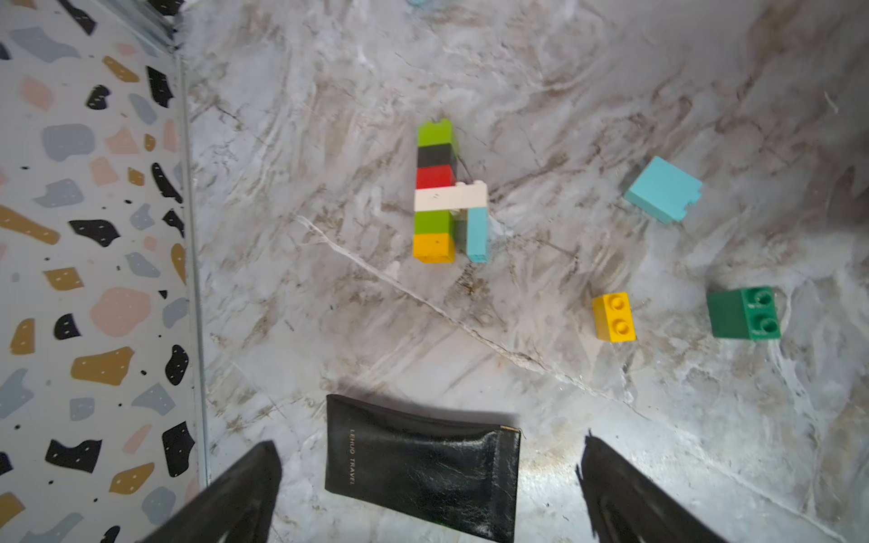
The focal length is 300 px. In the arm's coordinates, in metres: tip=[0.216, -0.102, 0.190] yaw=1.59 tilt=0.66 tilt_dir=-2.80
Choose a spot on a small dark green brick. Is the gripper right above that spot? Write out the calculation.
Small dark green brick: pixel (743, 317)
Going straight down, the gripper lands at: (480, 375)
Error right in the picture ≈ 0.180 m
Error up in the picture ≈ 0.044 m
Picture right, in the arm's axes = (cos(yaw), sin(yaw)) = (cos(1.59), sin(1.59)) = (-0.019, 1.000)
Picture up, in the arm's axes = (-sin(yaw), cos(yaw)) = (-1.000, -0.019)
Move = error right × picture right + error up × picture up = 0.180 × (-0.019, 1.000) + 0.044 × (-1.000, -0.019) = (-0.047, 0.179) m
Goal = tip + move = (0.216, -0.102) + (-0.047, 0.179) = (0.169, 0.077) m
Length of the move = √((-0.047)² + 0.179²) = 0.185 m
Lined up (within 0.02 m)? 0.185 ≥ 0.02, so no
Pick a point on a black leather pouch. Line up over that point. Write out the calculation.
Black leather pouch: pixel (432, 468)
Going straight down, the gripper lands at: (480, 375)
Error right in the picture ≈ -0.040 m
Error up in the picture ≈ -0.071 m
Picture right, in the arm's axes = (cos(yaw), sin(yaw)) = (cos(1.59), sin(1.59)) = (-0.019, 1.000)
Picture up, in the arm's axes = (-sin(yaw), cos(yaw)) = (-1.000, -0.019)
Move = error right × picture right + error up × picture up = -0.040 × (-0.019, 1.000) + (-0.071) × (-1.000, -0.019) = (0.072, -0.039) m
Goal = tip + move = (0.216, -0.102) + (0.072, -0.039) = (0.288, -0.141) m
Length of the move = √(0.072² + (-0.039)²) = 0.082 m
Lined up before the move (within 0.02 m)? 0.082 ≥ 0.02, so no
